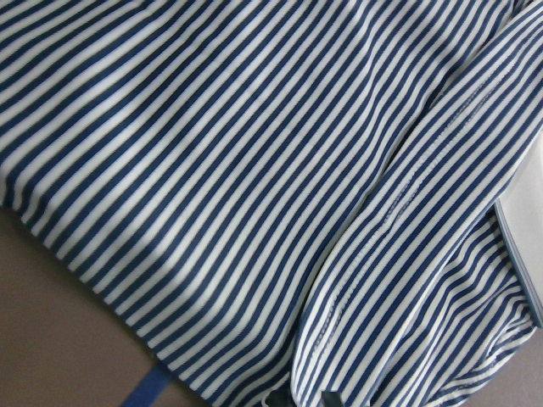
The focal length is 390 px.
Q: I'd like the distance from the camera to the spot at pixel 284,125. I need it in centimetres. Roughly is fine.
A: 20 centimetres.
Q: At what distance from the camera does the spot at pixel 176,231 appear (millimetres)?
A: 173 millimetres.
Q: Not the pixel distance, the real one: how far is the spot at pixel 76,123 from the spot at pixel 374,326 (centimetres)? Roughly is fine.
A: 17 centimetres.
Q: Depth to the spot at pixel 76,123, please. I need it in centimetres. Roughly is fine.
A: 16 centimetres.
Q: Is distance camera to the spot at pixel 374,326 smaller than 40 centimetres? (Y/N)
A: Y.
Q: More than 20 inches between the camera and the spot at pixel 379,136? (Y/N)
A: N.
